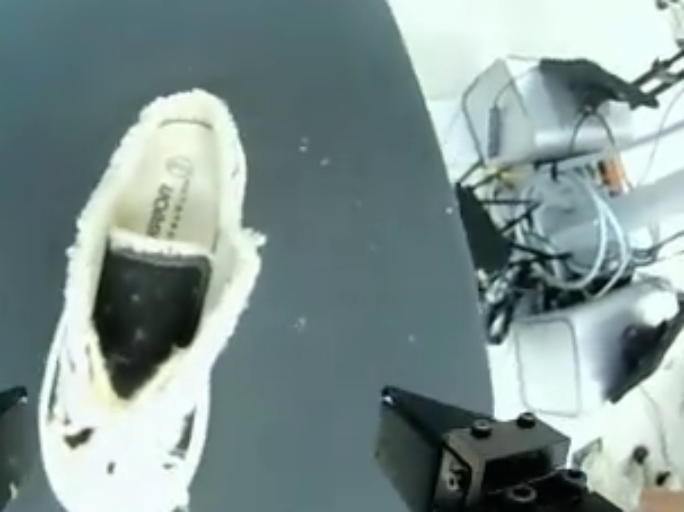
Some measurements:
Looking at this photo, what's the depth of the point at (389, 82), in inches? About 14.0 inches
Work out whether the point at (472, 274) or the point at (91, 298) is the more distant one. The point at (472, 274)
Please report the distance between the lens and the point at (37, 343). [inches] About 9.9 inches
